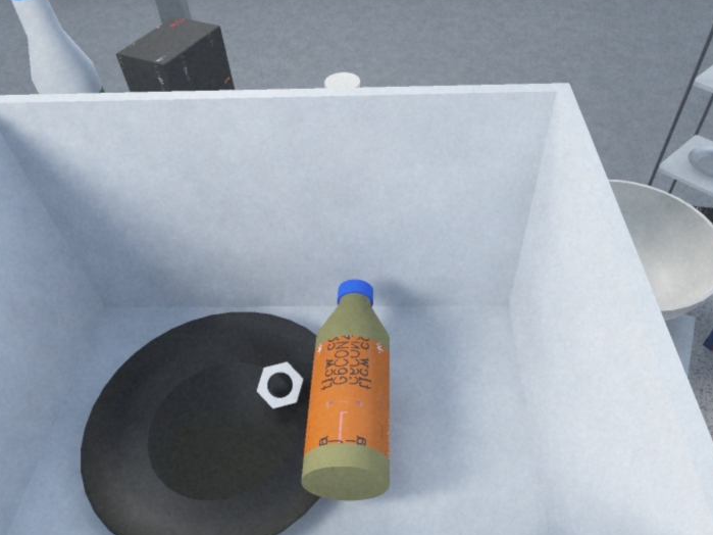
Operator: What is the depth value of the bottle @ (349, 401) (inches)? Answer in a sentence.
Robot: The bottle @ (349, 401) sits about 15.0 inches away.
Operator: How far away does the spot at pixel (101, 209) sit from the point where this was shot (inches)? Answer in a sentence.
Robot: Its depth is about 18.1 inches.
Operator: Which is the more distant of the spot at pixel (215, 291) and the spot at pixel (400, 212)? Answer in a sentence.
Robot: The spot at pixel (215, 291) is farther.
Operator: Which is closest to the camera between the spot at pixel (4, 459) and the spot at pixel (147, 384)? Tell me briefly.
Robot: The spot at pixel (4, 459), I think.
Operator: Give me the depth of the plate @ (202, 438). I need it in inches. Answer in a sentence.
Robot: It's 17.6 inches away.
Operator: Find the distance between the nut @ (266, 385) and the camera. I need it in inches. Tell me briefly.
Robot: Somewhere near 17.7 inches.
